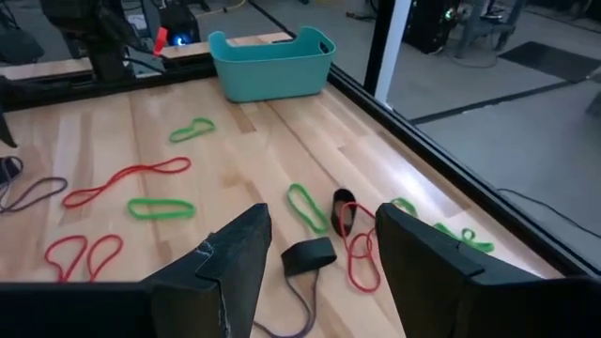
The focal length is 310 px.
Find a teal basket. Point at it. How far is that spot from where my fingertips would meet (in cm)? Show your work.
Where the fingertips would meet: pixel (328, 219), depth ≈ 10.9 cm
Teal basket: pixel (280, 69), depth ≈ 47.9 cm
Forward = object depth - fingertip depth = 47.9 - 10.9 = 37.0 cm
Right of the fingertips ≈ -3.9 cm
Down from the fingertips ≈ -17.2 cm
Distance = sqrt(forward^2 + right^2 + down^2) = sqrt(37.0^2 + (-3.9)^2 + (-17.2)^2) = 41.0 cm
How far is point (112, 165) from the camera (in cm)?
38.5
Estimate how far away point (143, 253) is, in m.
0.294
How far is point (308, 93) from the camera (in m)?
0.532
